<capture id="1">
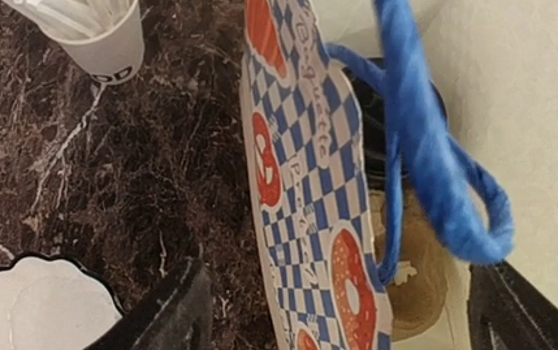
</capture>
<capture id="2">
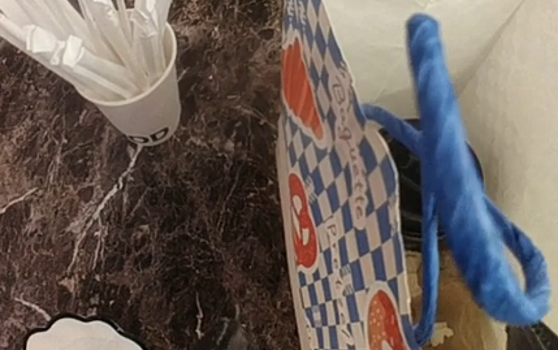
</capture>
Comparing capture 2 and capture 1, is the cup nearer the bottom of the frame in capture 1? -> no
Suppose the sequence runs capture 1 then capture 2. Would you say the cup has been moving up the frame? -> no
